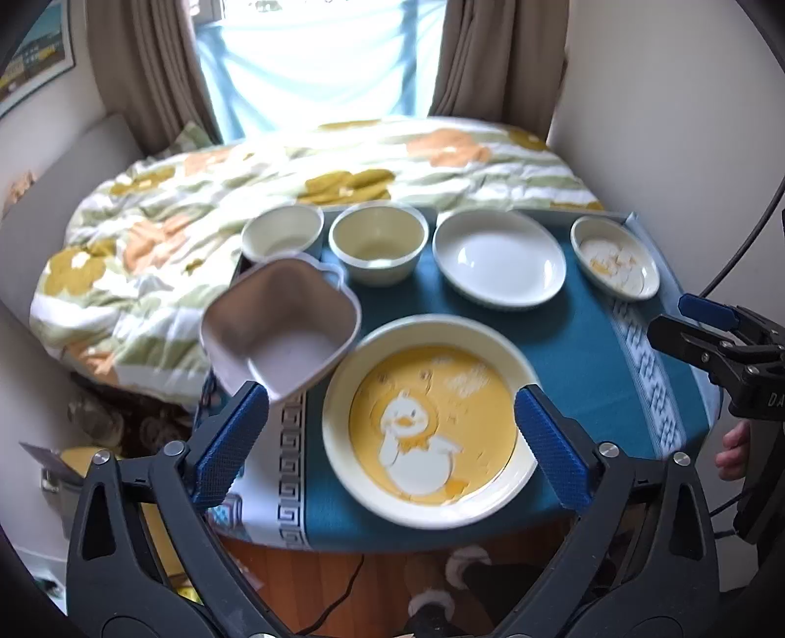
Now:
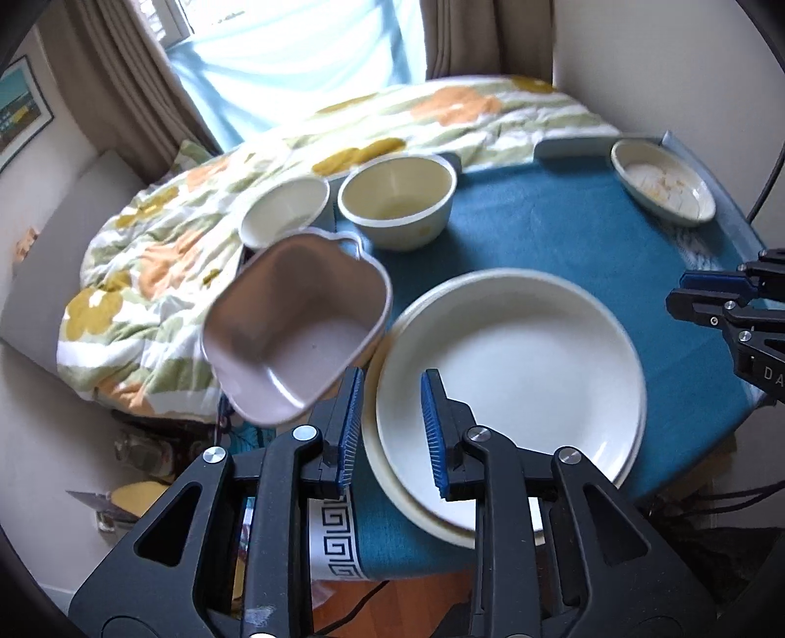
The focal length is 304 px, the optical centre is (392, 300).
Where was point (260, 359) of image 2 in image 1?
[244, 353]
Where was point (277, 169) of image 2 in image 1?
[272, 174]
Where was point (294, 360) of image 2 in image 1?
[271, 359]
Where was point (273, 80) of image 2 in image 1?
[286, 83]
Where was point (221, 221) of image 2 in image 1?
[210, 212]
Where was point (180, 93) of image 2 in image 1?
[197, 73]
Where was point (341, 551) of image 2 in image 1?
[291, 517]
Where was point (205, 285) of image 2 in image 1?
[186, 272]
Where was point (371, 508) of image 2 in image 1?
[319, 485]
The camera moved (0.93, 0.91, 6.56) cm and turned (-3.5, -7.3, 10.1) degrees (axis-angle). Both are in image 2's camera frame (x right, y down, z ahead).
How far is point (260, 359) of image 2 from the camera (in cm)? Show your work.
Same point in image 1: (244, 353)
Lens distortion: too large to triangulate
Depth ≈ 26.4 cm
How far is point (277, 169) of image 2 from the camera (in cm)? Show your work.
Same point in image 1: (272, 174)
Lens distortion: too large to triangulate
Depth ≈ 84.3 cm
